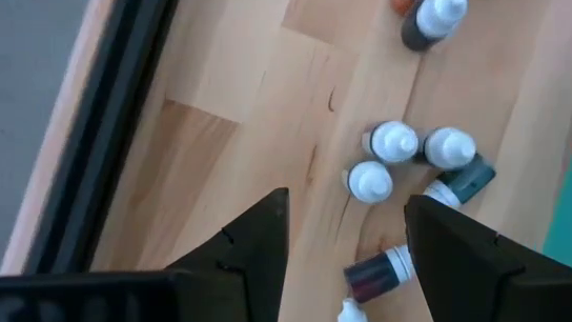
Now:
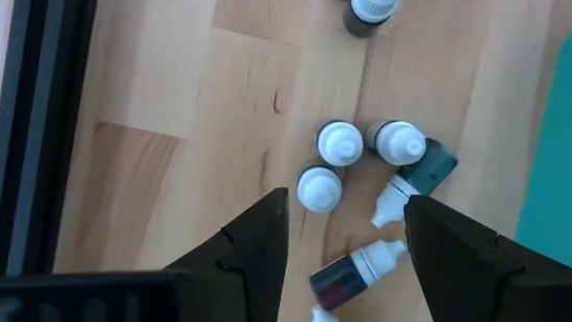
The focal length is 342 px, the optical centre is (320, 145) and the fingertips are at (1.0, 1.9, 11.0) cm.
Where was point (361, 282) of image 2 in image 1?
[394, 278]
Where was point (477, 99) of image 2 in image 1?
[517, 118]
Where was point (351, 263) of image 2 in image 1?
[386, 259]
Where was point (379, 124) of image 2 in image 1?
[428, 129]
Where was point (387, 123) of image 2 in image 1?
[438, 128]
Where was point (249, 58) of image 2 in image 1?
[311, 58]
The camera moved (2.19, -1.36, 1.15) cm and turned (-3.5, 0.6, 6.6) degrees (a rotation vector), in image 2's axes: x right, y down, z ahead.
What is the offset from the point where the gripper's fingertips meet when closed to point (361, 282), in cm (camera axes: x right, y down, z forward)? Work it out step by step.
Same point in image 1: (394, 278)
Lens distortion: small
With the camera's turn undone = (394, 278) rotated by (3.5, -0.6, -6.6) degrees = (402, 245)
Shift in x = 402 - 361 = 41 px
Pixels from centre = 402 - 320 = 82 px
Depth = (focal length * move right - pixels from centre * move ahead) / shift = (342 * 2.19 - 82 * 1.15) / 41 = (748.98 - 94.3) / 41 = 654.68 / 41 = 16.0 cm
Right of the camera = (x - centre x) * depth / focal length = (361 - 320) * 16.0 / 342 = 1.9 cm
Down from the camera = (y - centre y) * depth / focal length = (282 - 145) * 16.0 / 342 = 6.4 cm
From the fingertips = (right, down, depth) - fingertips = (1.9, 6.4, 16.0) - (1.0, 1.9, 11.0) = (0.9, 4.5, 5.0) cm
Would closing now pinch that exact spot? no
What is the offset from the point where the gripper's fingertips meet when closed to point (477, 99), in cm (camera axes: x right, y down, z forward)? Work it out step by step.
Same point in image 1: (517, 118)
Lens distortion: small
With the camera's turn undone = (517, 118) rotated by (3.5, -0.6, -6.6) degrees = (508, 75)
Shift in x = 508 - 477 = 31 px
Pixels from centre = 508 - 320 = 188 px
Depth = (focal length * move right - pixels from centre * move ahead) / shift = (342 * 2.19 - 188 * 1.15) / 31 = (748.98 - 216.2) / 31 = 532.78 / 31 = 17.2 cm
Right of the camera = (x - centre x) * depth / focal length = (477 - 320) * 17.2 / 342 = 7.9 cm
Down from the camera = (y - centre y) * depth / focal length = (99 - 145) * 17.2 / 342 = -2.3 cm
From the fingertips = (right, down, depth) - fingertips = (7.9, -2.3, 17.2) - (1.0, 1.9, 11.0) = (6.9, -4.2, 6.2) cm
Would closing now pinch that exact spot? no
